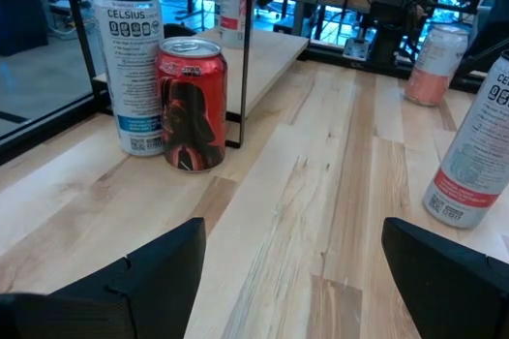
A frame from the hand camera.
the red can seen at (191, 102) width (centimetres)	6
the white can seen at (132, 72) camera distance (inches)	11
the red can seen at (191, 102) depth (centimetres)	28
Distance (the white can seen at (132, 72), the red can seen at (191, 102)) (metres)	0.06
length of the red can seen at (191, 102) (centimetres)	13
